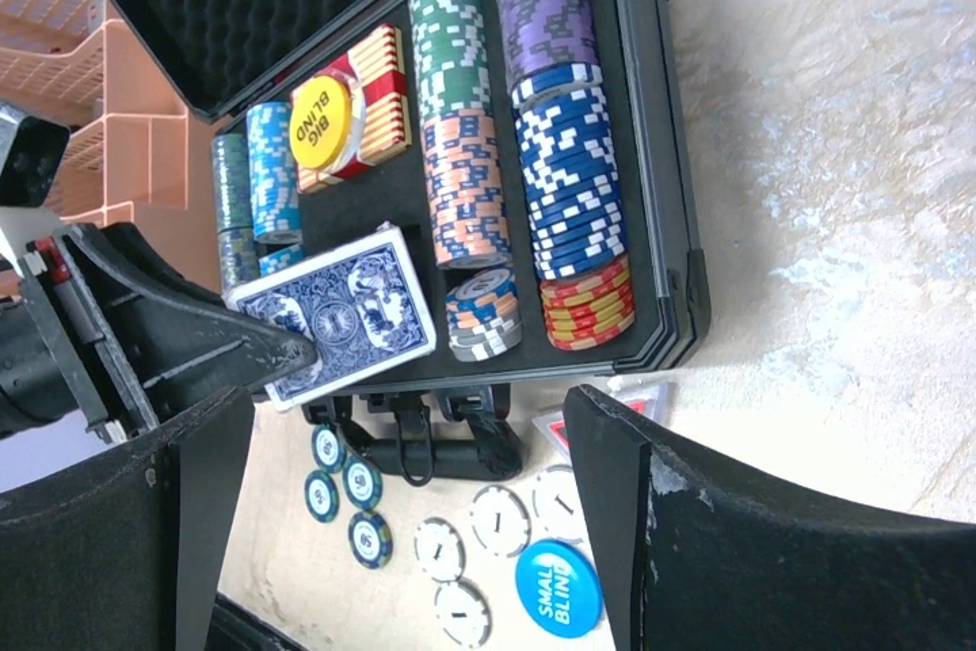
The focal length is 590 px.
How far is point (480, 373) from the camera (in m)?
0.28
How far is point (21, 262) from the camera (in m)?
0.25
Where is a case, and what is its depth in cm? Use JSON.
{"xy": [236, 50], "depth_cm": 41.0}
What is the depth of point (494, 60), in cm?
26.7
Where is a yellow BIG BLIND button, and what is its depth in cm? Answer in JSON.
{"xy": [320, 114], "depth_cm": 32.0}
